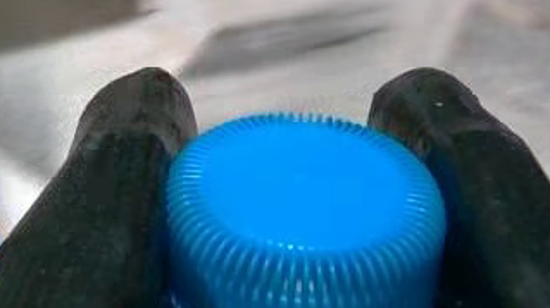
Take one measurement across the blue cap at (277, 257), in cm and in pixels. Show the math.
Real size ~ 2.6 cm
Endpoints: (169, 257), (440, 257)
Apparent size = 440 - 169 = 271 px
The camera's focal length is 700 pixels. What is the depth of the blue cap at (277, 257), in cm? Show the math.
Depth = focal length * real size / apparent size = 700 * 2.6 / 271 = 6.7 cm
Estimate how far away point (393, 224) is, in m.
0.066
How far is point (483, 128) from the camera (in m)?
0.076
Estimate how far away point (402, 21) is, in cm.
104.8
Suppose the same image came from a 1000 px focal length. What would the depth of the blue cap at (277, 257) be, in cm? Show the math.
Depth = focal length * real size / apparent size = 1000 * 2.6 / 271 = 9.6 cm
